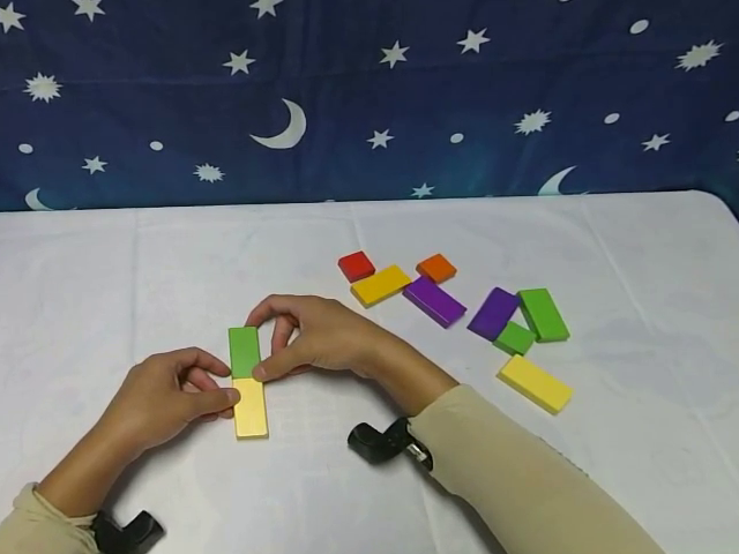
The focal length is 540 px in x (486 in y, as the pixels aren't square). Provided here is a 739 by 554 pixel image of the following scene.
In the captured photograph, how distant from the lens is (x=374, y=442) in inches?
19.50

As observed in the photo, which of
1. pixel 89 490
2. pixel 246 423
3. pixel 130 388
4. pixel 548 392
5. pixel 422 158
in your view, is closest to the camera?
pixel 89 490

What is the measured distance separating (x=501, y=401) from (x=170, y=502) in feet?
1.082

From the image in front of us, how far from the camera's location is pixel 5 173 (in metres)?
0.530

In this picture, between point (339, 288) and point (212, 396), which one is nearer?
point (212, 396)

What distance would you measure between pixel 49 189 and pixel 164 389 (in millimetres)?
327

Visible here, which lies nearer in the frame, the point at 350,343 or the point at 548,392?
the point at 350,343

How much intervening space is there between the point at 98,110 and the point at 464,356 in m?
0.465

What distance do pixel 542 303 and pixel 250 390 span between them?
0.320 metres

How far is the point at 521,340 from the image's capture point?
23.82 inches

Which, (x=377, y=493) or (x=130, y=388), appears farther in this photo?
(x=377, y=493)

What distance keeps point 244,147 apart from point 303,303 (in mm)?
206

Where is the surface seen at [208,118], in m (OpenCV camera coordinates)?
(-0.161, -0.182, 0.528)

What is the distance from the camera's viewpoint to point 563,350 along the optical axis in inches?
24.19

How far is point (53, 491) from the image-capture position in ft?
1.211

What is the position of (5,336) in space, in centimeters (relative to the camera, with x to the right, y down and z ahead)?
(-37.9, 7.3, 50.0)

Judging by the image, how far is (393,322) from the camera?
1.966 ft

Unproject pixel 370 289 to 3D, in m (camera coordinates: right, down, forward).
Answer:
(-0.001, 0.015, 0.607)

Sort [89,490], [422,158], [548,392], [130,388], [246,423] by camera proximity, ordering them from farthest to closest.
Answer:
[422,158] → [548,392] → [246,423] → [130,388] → [89,490]

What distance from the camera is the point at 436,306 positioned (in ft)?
2.006

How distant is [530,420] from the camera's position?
0.571 metres

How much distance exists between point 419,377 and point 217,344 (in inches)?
7.98

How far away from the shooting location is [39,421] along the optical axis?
46.4cm
